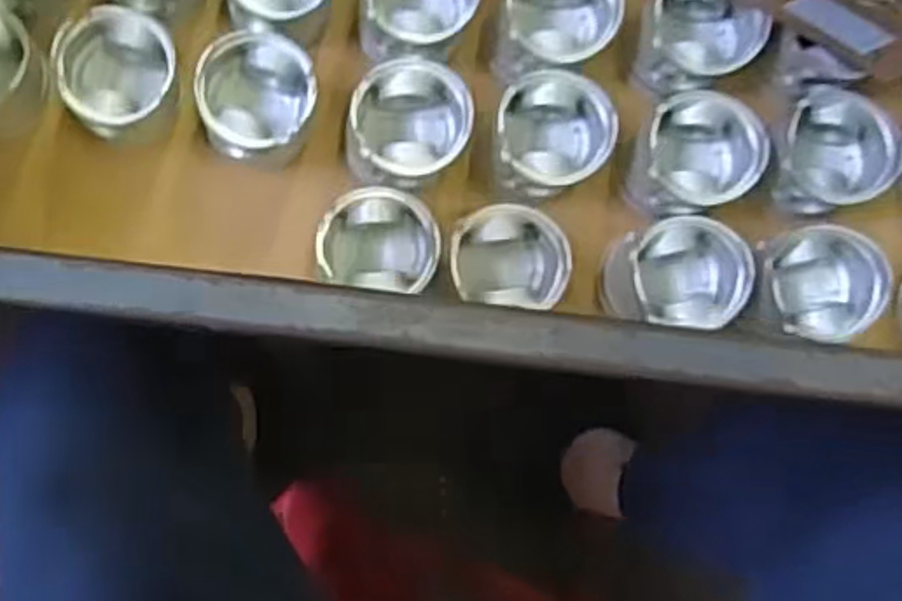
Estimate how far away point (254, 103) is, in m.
0.76
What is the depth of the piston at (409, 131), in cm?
79.6
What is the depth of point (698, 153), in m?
0.77
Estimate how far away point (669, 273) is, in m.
0.76
